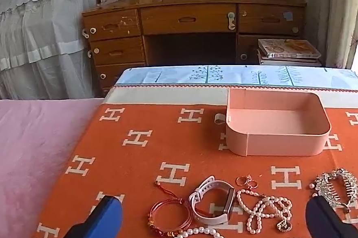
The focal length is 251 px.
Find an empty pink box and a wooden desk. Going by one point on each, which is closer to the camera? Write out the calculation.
Empty pink box: pixel (276, 124), depth ≈ 46.0 cm
Wooden desk: pixel (197, 20), depth ≈ 116.4 cm
Comparison: 46.0 < 116.4
Closer to the camera: empty pink box
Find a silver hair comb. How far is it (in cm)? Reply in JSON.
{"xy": [338, 189], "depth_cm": 33.7}
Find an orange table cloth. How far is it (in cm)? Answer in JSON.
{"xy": [140, 163], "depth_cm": 39.7}
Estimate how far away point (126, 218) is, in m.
0.315
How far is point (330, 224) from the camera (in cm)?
8.8
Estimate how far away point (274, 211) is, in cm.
31.9
